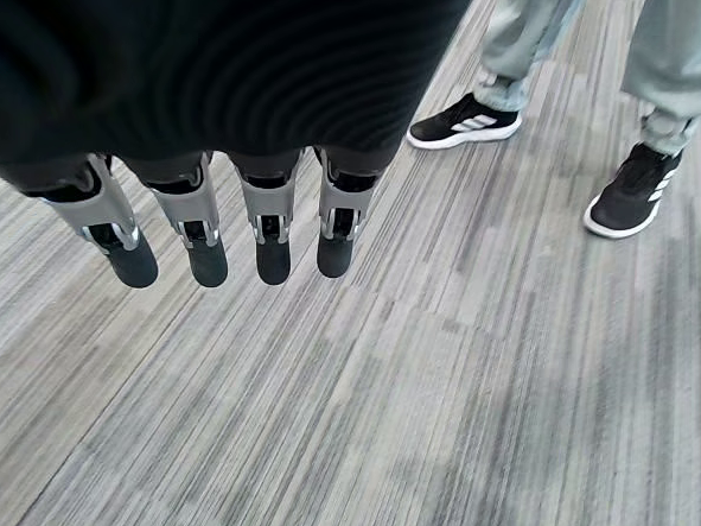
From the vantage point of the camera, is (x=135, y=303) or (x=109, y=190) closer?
(x=109, y=190)

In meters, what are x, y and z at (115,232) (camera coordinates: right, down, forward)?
(-0.069, -0.009, 0.107)

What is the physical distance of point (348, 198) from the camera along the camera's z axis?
0.118m

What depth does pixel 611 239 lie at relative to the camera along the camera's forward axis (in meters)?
0.751

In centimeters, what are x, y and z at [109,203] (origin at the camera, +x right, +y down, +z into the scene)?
(-6.4, -1.6, 9.8)

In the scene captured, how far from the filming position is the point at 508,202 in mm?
791

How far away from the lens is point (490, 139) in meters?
0.873

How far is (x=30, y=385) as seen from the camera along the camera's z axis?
576mm

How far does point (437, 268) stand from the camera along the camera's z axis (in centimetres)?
69.4

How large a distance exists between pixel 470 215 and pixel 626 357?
0.354 m

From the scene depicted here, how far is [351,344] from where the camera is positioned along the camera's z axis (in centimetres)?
62.7

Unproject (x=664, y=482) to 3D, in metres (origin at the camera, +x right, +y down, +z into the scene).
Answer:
(0.431, 0.302, 0.523)

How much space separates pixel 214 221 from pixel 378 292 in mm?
556

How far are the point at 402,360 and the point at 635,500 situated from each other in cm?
35.6

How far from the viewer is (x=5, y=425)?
0.543 metres

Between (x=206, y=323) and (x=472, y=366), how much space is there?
44.8 centimetres

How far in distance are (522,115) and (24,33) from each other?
3.394 ft

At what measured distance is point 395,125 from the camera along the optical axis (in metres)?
0.068

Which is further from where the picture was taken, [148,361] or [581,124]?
[581,124]

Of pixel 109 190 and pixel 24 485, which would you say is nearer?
pixel 109 190

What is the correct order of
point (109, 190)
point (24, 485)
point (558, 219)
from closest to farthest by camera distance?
point (109, 190) → point (24, 485) → point (558, 219)

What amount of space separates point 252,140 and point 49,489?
2.297 ft

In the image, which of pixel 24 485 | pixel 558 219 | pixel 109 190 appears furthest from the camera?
pixel 558 219
